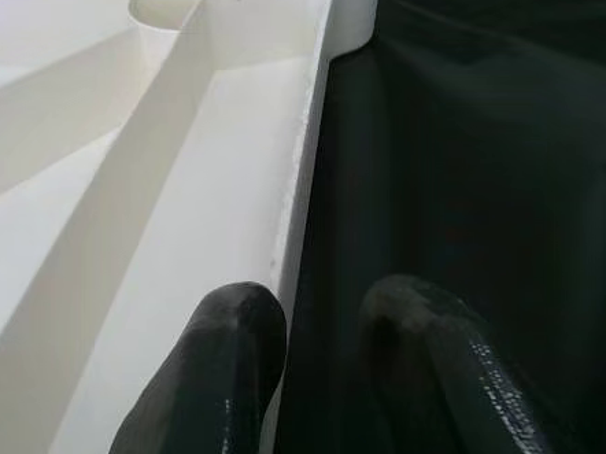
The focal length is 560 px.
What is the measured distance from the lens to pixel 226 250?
0.167 m

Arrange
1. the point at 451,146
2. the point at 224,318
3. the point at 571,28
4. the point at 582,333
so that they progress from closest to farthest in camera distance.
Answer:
1. the point at 224,318
2. the point at 582,333
3. the point at 451,146
4. the point at 571,28

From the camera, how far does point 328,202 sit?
0.179 meters

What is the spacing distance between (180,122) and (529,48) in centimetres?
15.9

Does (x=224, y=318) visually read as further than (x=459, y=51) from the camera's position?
No

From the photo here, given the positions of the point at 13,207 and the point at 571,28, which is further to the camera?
the point at 571,28

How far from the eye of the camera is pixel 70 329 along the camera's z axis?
5.07 inches

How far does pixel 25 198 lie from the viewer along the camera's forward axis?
19.1 cm

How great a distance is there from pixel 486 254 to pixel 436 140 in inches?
2.35

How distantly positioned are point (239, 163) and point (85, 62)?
0.232ft

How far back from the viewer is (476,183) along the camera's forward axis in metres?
0.188

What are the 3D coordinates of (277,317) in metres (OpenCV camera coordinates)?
(-0.004, 0.014, 0.085)

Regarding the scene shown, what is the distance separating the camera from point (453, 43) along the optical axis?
10.44 inches

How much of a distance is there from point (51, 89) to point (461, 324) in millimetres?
179

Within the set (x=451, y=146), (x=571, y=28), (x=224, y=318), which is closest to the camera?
(x=224, y=318)

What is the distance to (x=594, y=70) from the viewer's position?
243mm

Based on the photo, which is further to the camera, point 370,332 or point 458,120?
point 458,120

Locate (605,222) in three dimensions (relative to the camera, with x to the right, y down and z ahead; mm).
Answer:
(91, -1, 172)

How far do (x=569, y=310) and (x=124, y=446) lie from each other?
124mm

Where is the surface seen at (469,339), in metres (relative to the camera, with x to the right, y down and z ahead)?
(0.021, 0.014, 0.071)

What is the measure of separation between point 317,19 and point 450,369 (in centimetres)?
21.7

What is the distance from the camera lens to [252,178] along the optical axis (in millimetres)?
195

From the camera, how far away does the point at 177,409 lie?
0.061 metres
